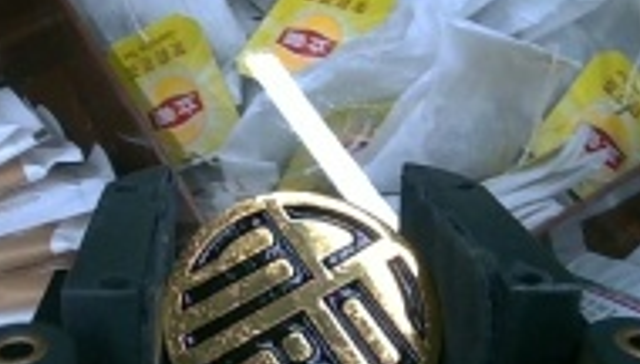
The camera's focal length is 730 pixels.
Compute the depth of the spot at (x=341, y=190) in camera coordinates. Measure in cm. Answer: around 14.5 cm
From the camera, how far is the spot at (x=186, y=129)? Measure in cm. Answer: around 16.3 cm
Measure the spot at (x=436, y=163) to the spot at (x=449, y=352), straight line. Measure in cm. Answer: around 6.9 cm
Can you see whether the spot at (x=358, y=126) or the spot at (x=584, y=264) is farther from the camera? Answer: the spot at (x=584, y=264)
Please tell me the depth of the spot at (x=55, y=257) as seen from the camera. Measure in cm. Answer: around 13.3 cm
